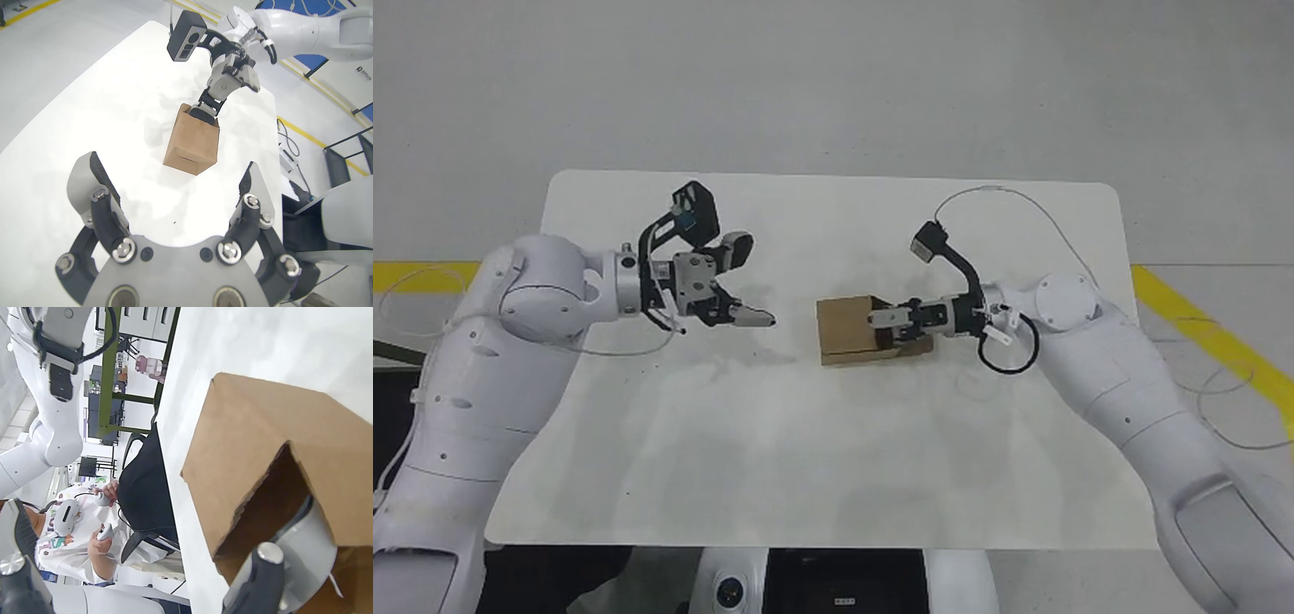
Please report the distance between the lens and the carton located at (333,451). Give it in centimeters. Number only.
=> 10.0
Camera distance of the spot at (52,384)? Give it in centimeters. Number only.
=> 19.2
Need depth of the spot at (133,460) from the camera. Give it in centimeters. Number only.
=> 67.7
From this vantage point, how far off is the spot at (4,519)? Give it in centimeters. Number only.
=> 8.9
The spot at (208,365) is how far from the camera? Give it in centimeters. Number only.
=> 36.6
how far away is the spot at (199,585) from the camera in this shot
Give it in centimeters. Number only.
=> 33.9
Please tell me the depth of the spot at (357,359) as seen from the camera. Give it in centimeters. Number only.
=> 15.2
